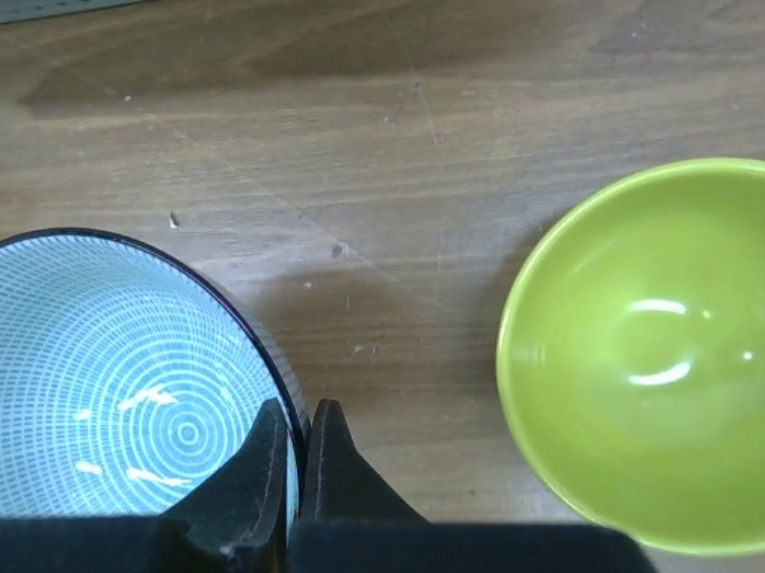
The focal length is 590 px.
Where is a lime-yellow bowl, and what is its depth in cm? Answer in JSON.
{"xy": [652, 343], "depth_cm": 20.0}
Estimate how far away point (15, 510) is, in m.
0.164
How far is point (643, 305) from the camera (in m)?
0.197
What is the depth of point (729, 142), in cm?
21.0
